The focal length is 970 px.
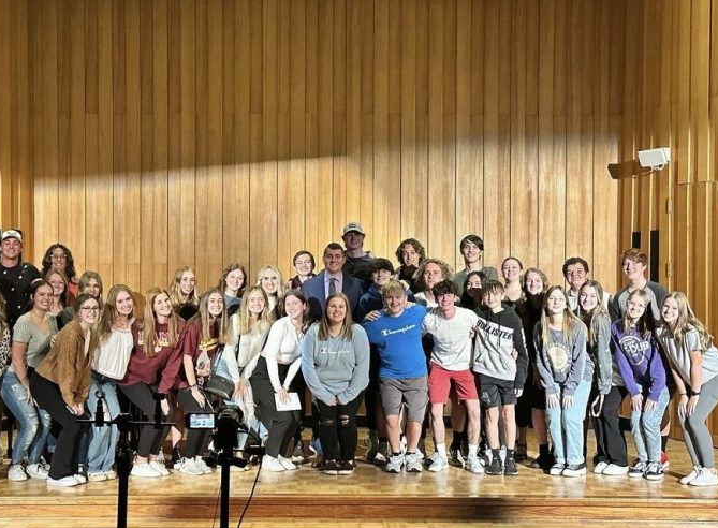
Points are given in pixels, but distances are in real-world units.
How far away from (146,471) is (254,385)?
1.05 meters

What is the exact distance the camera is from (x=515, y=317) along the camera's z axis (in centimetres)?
744

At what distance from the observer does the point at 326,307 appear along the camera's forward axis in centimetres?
736

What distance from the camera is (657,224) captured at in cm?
1016

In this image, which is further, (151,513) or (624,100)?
(624,100)

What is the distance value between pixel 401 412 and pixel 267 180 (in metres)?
3.89

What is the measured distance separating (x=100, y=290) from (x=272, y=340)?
1.70 meters

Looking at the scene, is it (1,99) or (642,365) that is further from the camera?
(1,99)

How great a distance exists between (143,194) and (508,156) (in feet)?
13.4

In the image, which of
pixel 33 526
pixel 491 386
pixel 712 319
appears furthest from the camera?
pixel 712 319

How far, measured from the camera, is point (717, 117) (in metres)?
9.44

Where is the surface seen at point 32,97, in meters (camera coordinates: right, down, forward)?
(-3.64, -1.87, 10.74)

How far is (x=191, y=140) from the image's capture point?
35.6 ft

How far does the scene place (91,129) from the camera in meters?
10.8

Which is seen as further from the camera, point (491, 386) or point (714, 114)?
point (714, 114)

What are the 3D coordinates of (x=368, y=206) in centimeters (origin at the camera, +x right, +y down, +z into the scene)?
(11, -64, 1087)

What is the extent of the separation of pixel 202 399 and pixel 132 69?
16.0 feet

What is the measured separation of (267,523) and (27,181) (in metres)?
5.74

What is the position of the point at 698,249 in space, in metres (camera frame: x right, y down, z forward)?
(3.28, -0.14, 9.58)

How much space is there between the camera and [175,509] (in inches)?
262

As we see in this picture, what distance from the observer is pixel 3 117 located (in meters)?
10.3

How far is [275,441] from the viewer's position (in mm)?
7507

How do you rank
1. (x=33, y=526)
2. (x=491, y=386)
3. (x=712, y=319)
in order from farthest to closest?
(x=712, y=319)
(x=491, y=386)
(x=33, y=526)
